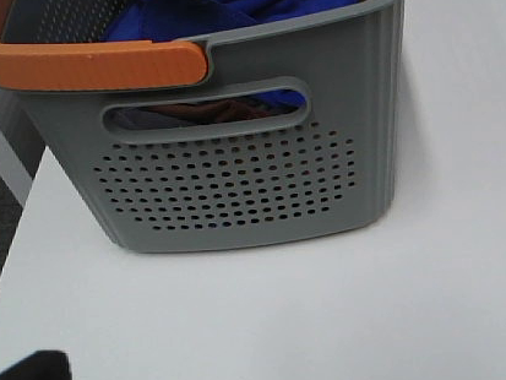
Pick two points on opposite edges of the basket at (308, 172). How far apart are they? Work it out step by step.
Actual span ≈ 21.9 cm
Edges: (25, 108), (395, 108)
Apparent span = 395 - 25 = 370 px
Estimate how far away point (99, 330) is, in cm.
42.8
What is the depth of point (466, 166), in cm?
49.5
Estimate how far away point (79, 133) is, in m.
0.361
